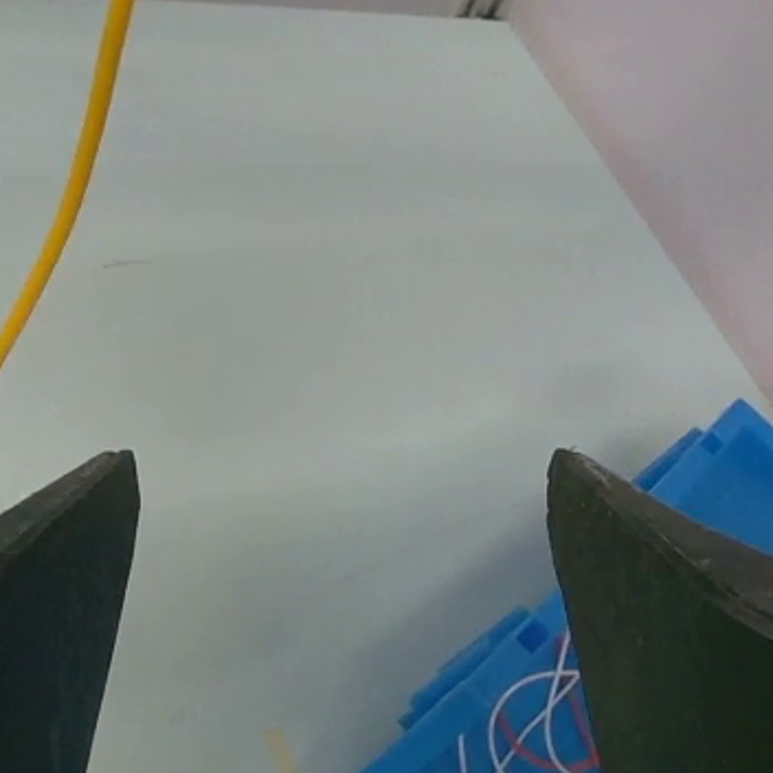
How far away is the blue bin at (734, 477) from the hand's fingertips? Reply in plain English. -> The gap is 30 cm.
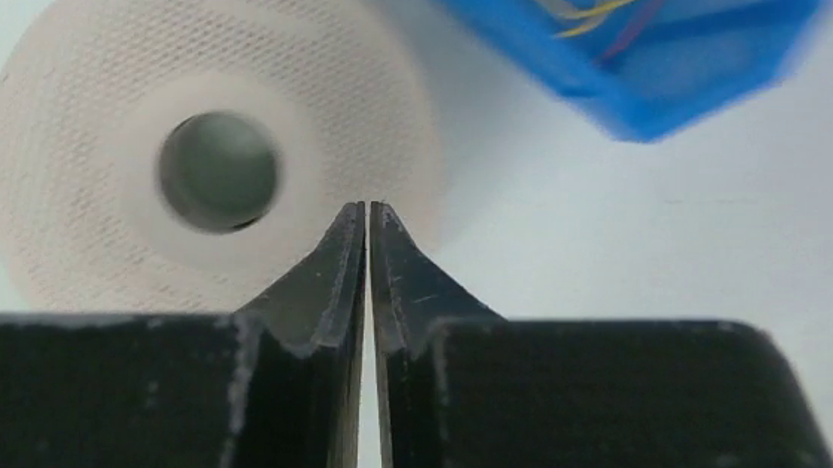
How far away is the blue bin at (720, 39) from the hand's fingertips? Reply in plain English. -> The gap is 22 cm.
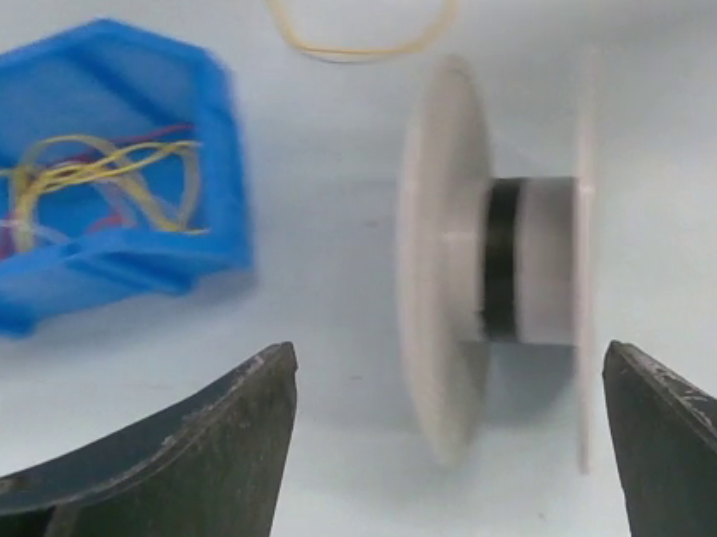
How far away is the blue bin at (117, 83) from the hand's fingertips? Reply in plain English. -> The gap is 41 cm.
